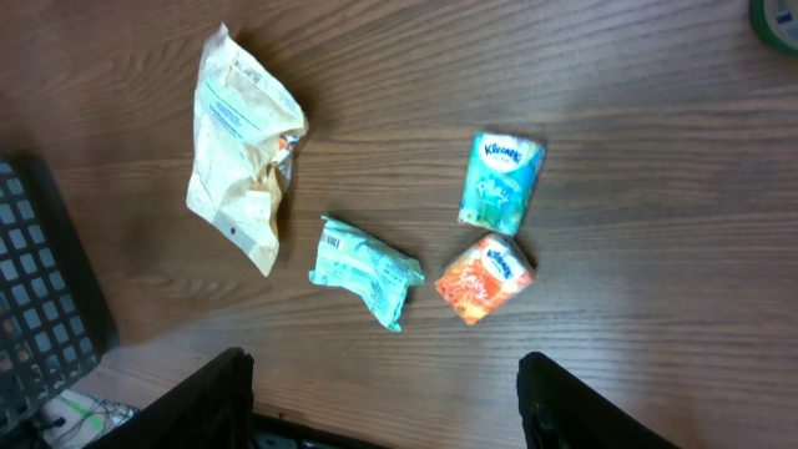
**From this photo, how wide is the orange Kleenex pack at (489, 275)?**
52 mm

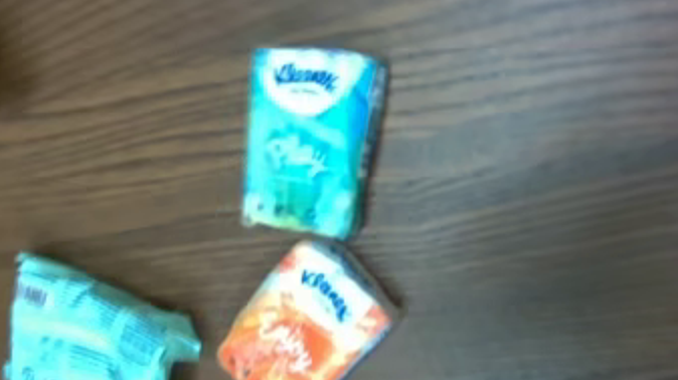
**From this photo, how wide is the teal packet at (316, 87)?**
51 mm

